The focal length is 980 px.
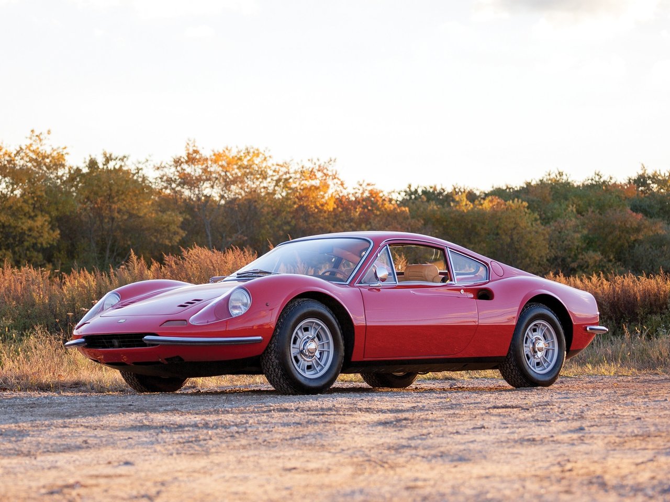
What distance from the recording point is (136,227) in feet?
166

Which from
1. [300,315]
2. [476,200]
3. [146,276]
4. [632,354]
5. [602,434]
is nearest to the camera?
[602,434]

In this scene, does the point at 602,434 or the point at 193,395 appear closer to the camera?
the point at 602,434

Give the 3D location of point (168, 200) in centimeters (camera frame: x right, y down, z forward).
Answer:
(-910, -279, 5391)

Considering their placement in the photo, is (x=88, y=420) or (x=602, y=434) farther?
(x=88, y=420)

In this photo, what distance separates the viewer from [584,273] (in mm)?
49312

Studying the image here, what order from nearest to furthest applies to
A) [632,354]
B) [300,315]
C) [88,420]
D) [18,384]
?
[88,420], [300,315], [18,384], [632,354]

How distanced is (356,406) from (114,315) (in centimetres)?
273

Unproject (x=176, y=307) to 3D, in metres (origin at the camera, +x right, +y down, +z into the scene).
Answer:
(-1.36, 0.48, 8.46)

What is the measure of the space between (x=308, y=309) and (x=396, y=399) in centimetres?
108

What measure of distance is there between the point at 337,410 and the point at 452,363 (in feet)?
9.63

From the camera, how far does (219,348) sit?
26.8 feet

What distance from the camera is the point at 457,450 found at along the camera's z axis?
4977mm

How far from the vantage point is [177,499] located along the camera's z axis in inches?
148

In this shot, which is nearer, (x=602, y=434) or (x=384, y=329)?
(x=602, y=434)

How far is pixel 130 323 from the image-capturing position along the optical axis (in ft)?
27.9

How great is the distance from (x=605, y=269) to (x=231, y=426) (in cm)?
4551

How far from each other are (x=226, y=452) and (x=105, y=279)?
45.1 feet

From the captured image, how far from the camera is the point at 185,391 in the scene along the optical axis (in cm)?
1007

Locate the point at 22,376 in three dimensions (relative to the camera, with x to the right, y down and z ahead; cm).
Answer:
(-345, 139, 1089)

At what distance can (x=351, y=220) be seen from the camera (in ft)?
182

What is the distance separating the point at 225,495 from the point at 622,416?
355 cm

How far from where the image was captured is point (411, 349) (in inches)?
363
